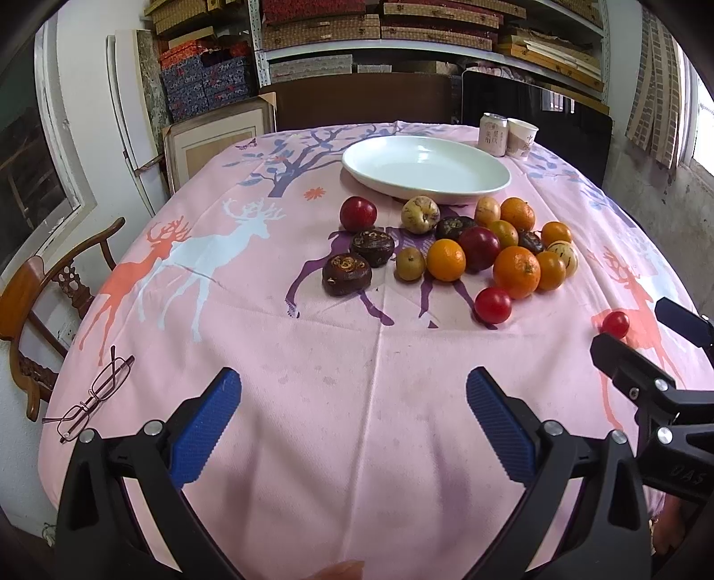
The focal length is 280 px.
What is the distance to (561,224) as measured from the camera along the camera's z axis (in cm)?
24.5

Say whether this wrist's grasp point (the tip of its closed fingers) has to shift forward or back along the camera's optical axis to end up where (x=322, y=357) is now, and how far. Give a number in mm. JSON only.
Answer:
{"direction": "forward", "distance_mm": 61}

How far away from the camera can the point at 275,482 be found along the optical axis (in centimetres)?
12.8

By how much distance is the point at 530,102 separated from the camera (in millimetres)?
1721

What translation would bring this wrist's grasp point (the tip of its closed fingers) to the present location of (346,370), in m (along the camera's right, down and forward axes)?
(-0.004, 0.017, 0.053)

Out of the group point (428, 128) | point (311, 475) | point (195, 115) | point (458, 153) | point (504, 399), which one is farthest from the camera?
point (195, 115)

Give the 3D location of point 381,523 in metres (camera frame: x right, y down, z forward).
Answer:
(0.016, 0.123, 0.110)

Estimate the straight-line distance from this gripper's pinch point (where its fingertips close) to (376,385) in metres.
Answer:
0.05

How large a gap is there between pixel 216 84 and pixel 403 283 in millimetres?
1515

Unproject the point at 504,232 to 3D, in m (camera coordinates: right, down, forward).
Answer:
(0.149, -0.061, 0.238)

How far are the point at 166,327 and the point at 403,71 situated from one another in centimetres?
144.6

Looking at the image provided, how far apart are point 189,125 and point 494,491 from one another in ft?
5.34

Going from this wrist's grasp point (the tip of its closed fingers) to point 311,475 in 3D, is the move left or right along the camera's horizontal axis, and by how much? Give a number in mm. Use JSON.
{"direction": "left", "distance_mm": 24}

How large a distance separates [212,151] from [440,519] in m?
1.50

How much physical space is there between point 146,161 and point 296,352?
152.2 cm

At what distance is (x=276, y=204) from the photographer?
355 millimetres

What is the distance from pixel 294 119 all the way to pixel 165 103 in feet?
2.74

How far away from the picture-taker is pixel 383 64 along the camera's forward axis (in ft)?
3.21

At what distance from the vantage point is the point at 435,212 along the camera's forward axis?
266mm

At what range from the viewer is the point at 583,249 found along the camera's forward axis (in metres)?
0.26

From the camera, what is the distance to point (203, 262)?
0.874 feet

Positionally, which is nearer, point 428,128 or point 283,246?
point 283,246

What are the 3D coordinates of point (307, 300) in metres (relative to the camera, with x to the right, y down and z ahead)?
(-0.038, 0.005, 0.230)

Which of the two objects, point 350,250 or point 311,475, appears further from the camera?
point 350,250

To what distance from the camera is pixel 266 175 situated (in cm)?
43.2

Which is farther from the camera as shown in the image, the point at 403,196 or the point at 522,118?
the point at 522,118

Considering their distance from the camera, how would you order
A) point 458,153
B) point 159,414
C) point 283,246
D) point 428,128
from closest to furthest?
point 159,414
point 283,246
point 458,153
point 428,128
